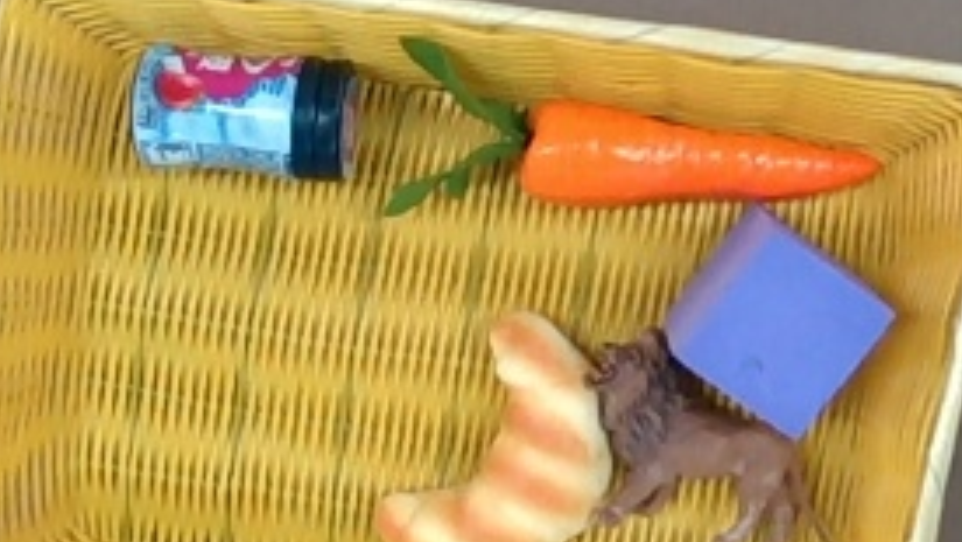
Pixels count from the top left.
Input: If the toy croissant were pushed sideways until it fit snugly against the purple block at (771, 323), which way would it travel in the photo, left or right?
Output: right
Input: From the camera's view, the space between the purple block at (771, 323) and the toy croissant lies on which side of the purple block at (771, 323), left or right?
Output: left
